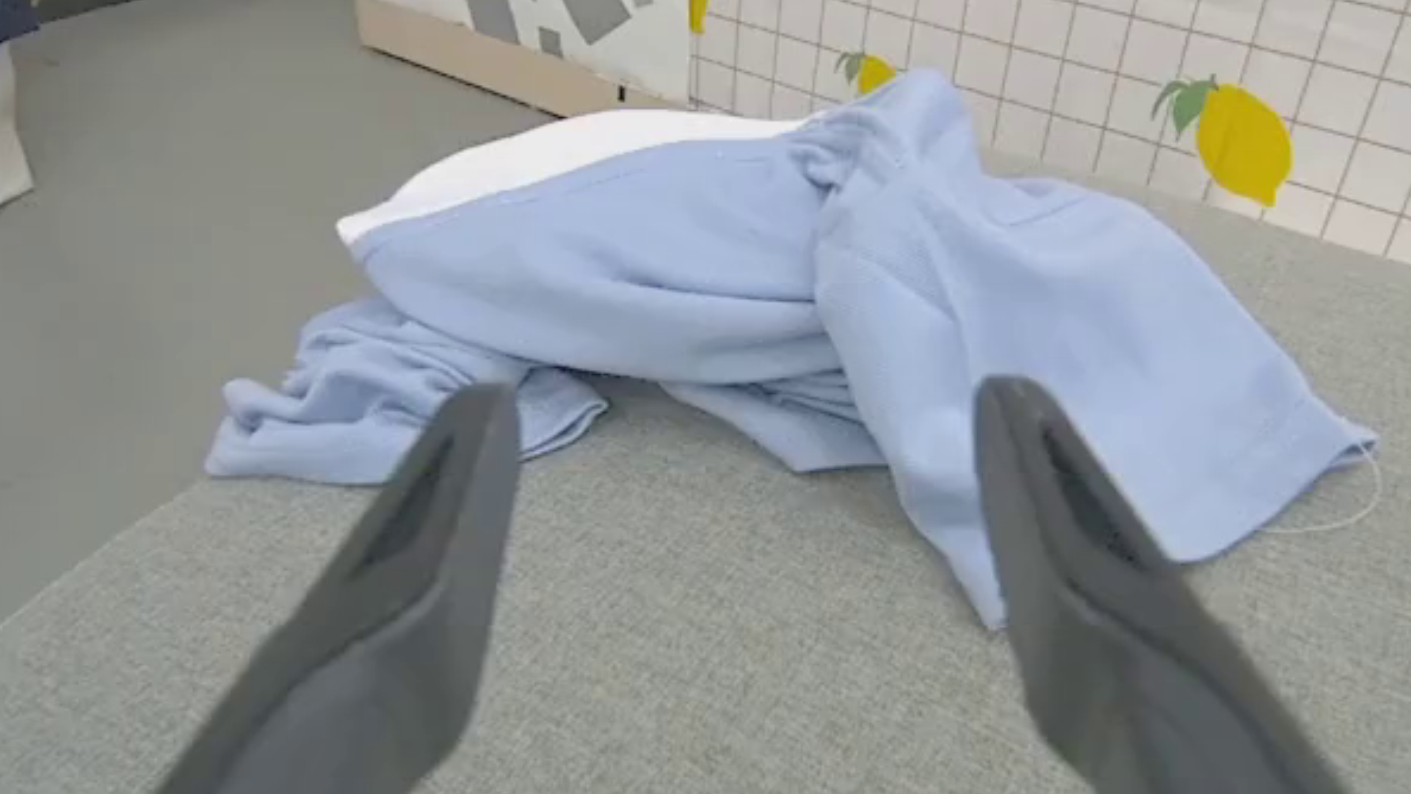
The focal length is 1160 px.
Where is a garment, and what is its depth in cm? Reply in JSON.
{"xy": [806, 274], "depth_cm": 32.0}
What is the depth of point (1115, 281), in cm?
32.8
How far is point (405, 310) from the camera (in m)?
0.361
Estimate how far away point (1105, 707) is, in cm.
7.9
